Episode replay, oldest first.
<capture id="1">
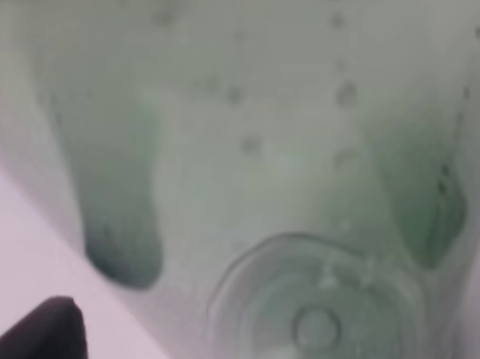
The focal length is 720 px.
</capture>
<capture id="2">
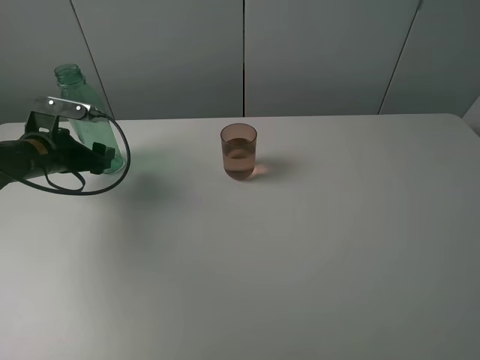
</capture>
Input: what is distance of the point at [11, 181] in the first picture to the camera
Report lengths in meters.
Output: 0.240
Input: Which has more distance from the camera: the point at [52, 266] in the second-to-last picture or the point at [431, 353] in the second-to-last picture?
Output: point at [52, 266] in the second-to-last picture
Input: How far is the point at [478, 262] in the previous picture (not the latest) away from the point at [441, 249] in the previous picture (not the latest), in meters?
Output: 0.010
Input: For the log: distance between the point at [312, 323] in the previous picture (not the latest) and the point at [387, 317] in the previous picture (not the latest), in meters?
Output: 0.020
